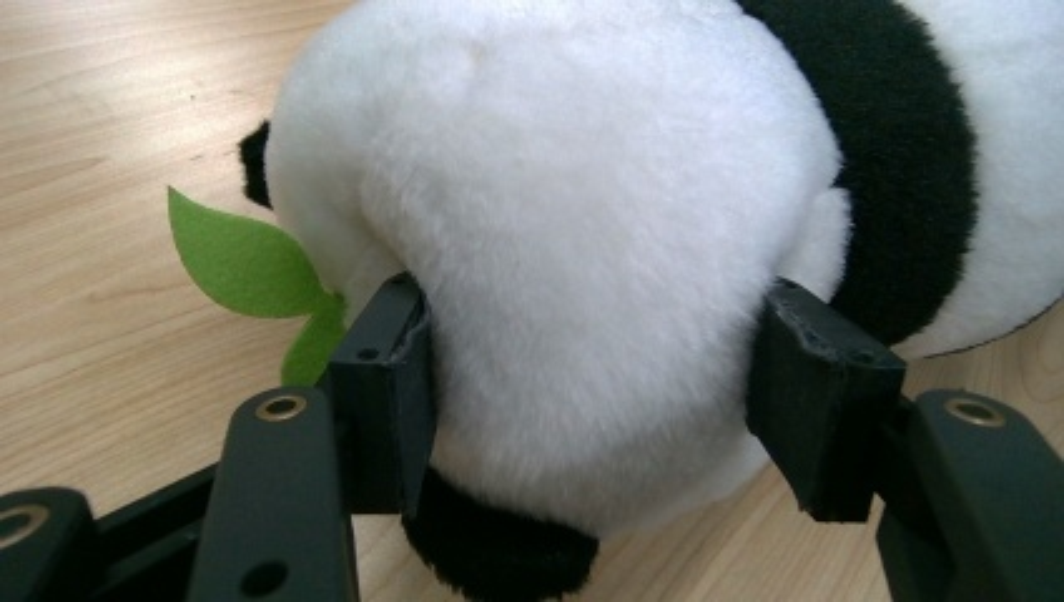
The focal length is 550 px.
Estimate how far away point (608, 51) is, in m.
0.10
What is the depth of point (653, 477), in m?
0.09
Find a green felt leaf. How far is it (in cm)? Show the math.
Pixel: (244, 262)
Opposite edges: (173, 239), (328, 296)
Apparent size = √((328 − 173)² + (296 − 239)²) = 165 px
True size ≈ 5.5 cm
Distance = focal length × true size ÷ apparent size = 550 × 5.5 ÷ 165 = 18.3 cm
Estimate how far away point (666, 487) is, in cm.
9.0
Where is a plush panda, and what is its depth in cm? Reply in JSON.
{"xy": [608, 159], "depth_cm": 9.5}
